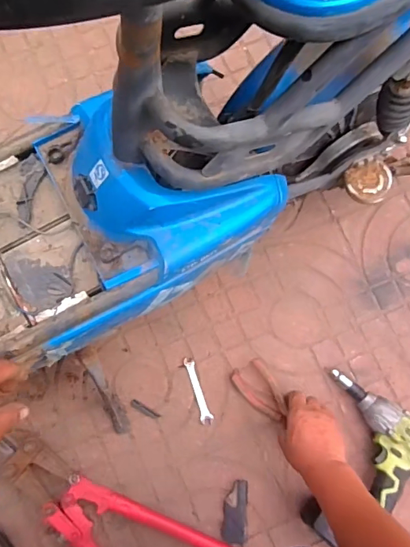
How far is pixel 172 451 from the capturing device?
730mm

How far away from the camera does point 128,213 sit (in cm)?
52.2

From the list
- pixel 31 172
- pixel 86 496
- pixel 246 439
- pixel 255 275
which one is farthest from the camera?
pixel 255 275

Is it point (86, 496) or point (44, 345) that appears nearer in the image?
point (44, 345)

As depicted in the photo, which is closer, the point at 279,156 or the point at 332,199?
the point at 279,156

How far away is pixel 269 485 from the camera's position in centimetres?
73.3

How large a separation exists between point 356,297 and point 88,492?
0.576m

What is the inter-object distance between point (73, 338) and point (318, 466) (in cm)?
36.9

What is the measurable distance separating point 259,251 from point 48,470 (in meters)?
0.526

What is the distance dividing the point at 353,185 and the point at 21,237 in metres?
0.470

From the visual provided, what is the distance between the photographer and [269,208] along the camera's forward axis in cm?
57.6

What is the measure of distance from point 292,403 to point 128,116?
0.506 meters

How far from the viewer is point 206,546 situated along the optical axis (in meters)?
0.683

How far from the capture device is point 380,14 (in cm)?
36.6

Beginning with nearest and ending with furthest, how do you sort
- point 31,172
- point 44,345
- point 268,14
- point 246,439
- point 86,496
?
point 268,14 → point 44,345 → point 31,172 → point 86,496 → point 246,439

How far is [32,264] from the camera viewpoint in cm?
55.1

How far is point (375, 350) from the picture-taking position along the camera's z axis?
2.698 feet

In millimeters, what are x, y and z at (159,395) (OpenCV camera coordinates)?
(-79, 211, 752)

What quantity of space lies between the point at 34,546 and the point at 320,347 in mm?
588

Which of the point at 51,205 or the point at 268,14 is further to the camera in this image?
the point at 51,205

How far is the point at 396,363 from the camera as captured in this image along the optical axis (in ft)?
2.683

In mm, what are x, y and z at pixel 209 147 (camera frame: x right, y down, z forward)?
(2, -110, 412)

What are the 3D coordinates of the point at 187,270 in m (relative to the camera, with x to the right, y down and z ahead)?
(-0.023, -0.002, 0.558)
